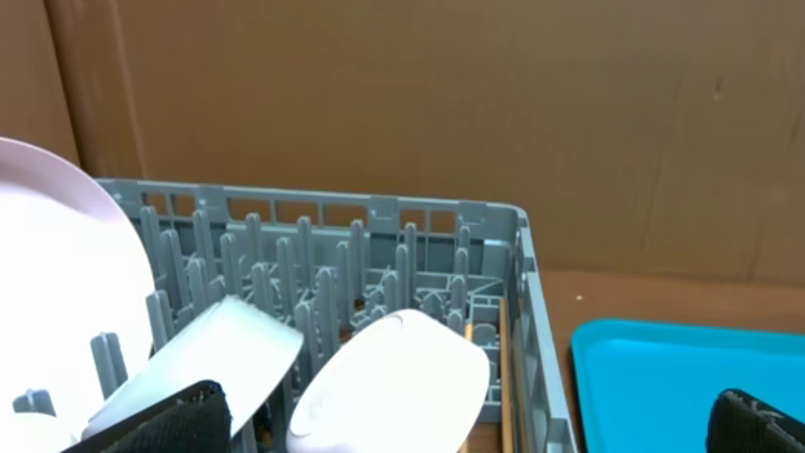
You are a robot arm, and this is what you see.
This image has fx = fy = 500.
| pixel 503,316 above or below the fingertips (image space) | above |
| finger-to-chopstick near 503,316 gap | 39.0 centimetres |
